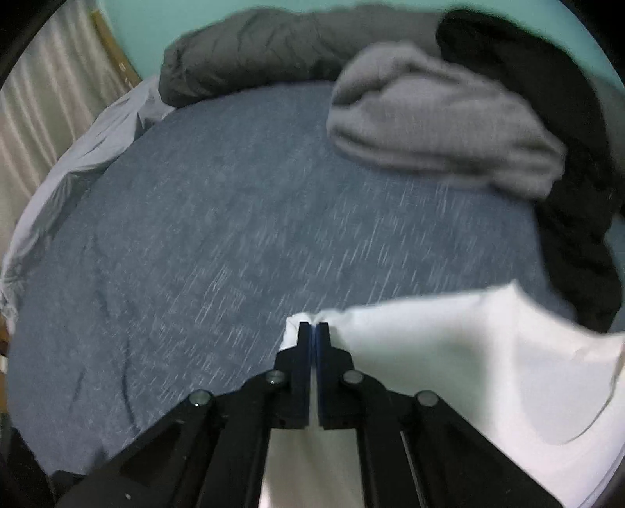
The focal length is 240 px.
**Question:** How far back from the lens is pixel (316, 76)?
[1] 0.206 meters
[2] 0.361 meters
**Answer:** [2] 0.361 meters

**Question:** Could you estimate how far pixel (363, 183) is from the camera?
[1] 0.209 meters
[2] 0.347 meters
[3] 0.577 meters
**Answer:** [1] 0.209 meters

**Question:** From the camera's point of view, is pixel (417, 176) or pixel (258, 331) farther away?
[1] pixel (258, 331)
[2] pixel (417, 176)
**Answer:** [2] pixel (417, 176)

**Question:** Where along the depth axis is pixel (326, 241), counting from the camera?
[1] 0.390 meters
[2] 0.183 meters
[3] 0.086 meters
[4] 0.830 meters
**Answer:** [2] 0.183 meters

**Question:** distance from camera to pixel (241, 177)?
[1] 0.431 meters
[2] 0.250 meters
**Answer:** [2] 0.250 meters

